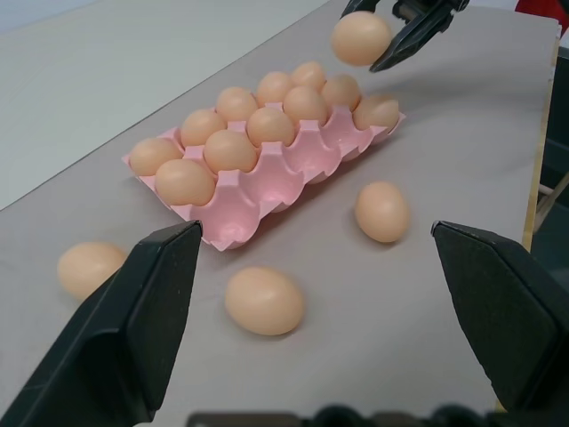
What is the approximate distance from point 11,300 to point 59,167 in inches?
5.37

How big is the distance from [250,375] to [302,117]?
212mm

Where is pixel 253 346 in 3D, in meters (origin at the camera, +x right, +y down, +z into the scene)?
(-0.018, 0.077, 0.205)

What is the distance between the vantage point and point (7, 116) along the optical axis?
377 mm

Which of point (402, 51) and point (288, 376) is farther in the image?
point (402, 51)

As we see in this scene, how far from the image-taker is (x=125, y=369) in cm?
6.1

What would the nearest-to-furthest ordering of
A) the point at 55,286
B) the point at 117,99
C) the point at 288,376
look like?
the point at 288,376 → the point at 55,286 → the point at 117,99

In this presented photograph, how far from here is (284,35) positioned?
0.53 meters

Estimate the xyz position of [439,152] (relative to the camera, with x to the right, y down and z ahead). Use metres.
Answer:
(0.147, -0.059, 0.331)

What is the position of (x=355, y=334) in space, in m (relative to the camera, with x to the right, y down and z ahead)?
(0.042, 0.072, 0.210)

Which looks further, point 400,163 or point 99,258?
point 400,163

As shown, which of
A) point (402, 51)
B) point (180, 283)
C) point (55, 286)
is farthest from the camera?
point (402, 51)

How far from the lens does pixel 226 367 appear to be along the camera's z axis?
0.20m

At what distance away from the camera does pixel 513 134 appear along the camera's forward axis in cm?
34.9

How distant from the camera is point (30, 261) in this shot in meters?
0.25

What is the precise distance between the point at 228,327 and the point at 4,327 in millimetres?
140

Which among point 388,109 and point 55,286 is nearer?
point 55,286

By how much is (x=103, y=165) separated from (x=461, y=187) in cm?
31.9

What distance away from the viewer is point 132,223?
0.27 meters

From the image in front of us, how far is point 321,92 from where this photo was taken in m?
0.35

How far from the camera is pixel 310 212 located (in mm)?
280

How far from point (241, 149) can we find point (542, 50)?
0.49 metres

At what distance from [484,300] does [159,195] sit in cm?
22.3
